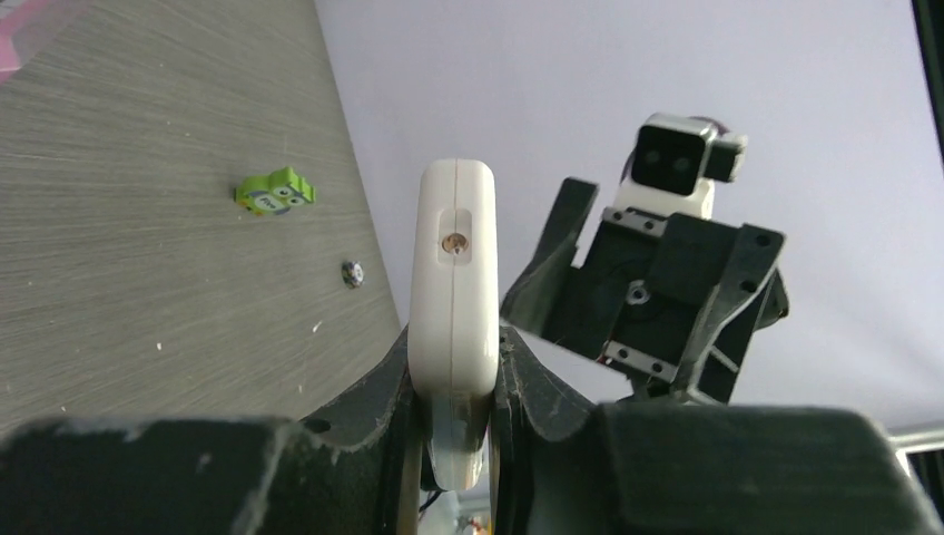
What is the longest dimension of the green toy?
Answer:
That's around 0.076 m.
The green toy at pixel (273, 192) is how far from the white remote at pixel (453, 298)?
Answer:
Best guess: 0.448 m.
Which is closer to the camera if you compare the green toy and the white remote?
Answer:
The white remote is closer.
